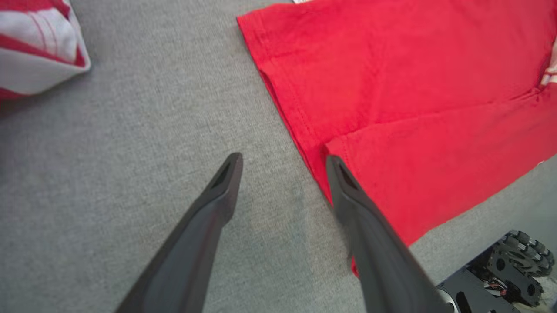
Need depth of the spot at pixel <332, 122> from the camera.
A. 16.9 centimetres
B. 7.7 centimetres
A. 16.9 centimetres
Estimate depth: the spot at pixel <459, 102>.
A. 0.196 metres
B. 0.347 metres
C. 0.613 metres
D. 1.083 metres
A. 0.196 metres
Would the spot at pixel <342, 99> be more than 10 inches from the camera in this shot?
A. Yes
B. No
B. No
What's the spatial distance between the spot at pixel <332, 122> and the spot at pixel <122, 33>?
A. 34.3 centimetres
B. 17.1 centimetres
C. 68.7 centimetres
B. 17.1 centimetres
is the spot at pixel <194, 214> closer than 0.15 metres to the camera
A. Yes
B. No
A. Yes
